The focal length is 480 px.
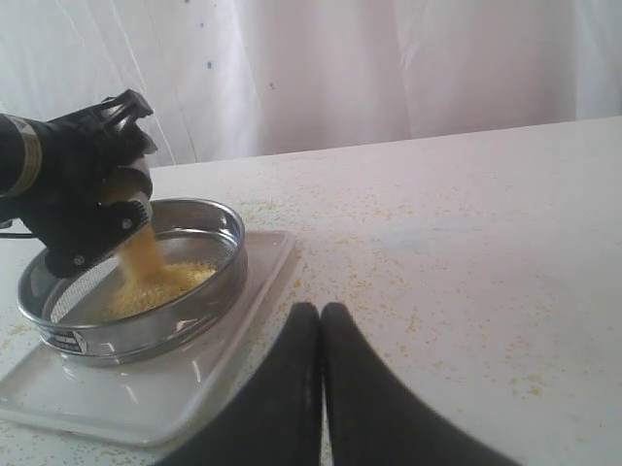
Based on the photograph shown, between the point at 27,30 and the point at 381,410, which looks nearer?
the point at 381,410

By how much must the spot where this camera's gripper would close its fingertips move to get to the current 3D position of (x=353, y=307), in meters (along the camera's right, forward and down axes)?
(0.035, 0.285, 0.045)

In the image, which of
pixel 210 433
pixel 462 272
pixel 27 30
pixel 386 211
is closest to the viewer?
pixel 210 433

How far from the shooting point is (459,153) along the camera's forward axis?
0.638 metres

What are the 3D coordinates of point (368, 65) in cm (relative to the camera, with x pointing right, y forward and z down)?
(9.2, 74.8, -23.1)

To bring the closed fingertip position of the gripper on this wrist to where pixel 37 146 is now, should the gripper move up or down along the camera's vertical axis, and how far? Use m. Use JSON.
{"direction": "up", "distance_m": 0.078}

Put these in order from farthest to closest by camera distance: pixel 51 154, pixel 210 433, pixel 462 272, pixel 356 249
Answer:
pixel 356 249 → pixel 462 272 → pixel 51 154 → pixel 210 433

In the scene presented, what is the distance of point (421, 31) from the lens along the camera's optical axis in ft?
2.349

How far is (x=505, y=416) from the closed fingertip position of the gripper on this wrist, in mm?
226

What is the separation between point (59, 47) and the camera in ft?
2.748

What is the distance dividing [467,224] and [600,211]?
0.399ft

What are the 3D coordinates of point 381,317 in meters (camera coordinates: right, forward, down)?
(0.058, 0.387, 0.084)

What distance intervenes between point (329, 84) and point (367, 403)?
0.737 m

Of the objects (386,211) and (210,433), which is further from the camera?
(386,211)

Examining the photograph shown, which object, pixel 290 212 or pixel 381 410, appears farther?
pixel 290 212

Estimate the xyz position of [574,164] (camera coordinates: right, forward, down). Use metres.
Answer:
(0.304, 0.555, -0.057)

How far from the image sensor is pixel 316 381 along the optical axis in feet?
0.300

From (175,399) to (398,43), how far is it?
59.2 cm

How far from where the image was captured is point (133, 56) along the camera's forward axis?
824 millimetres

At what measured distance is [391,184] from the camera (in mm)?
594

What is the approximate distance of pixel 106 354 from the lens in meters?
0.381

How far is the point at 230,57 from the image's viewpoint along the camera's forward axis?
0.786 m

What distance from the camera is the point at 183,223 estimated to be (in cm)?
54.4

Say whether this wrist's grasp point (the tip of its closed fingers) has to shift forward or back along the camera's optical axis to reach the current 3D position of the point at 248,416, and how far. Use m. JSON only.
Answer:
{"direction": "back", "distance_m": 0.048}

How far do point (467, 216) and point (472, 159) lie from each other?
145 mm

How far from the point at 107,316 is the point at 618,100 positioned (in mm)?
762

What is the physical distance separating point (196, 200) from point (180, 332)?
17.8 cm
